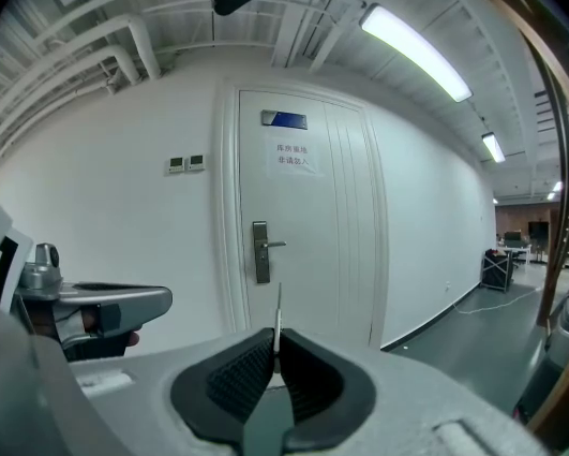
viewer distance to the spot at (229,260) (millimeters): 768
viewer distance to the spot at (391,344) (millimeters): 1014
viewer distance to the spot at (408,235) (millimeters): 1118
